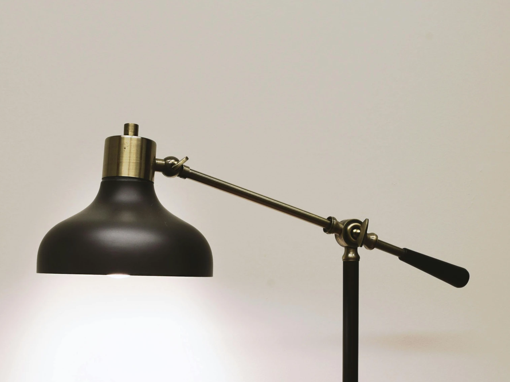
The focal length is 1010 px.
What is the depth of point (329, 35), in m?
1.278
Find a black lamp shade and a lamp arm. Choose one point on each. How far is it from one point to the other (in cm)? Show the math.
Black lamp shade: at (125, 236), depth ≈ 95.6 cm
Lamp arm: at (329, 223), depth ≈ 110.5 cm
Offset in the image plane ≈ 20.9 cm
Depth offset = 110.5 − 95.6 = 14.9 cm
Total distance = √(offset in the image plane² + depth offset²) = √(20.9² + 14.9²) = 25.7 cm
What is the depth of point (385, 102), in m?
1.275
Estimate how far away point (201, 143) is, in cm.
127.1
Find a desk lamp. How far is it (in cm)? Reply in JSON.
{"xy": [188, 254], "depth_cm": 98.6}
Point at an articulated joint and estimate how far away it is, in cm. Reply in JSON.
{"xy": [349, 231], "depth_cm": 111.2}
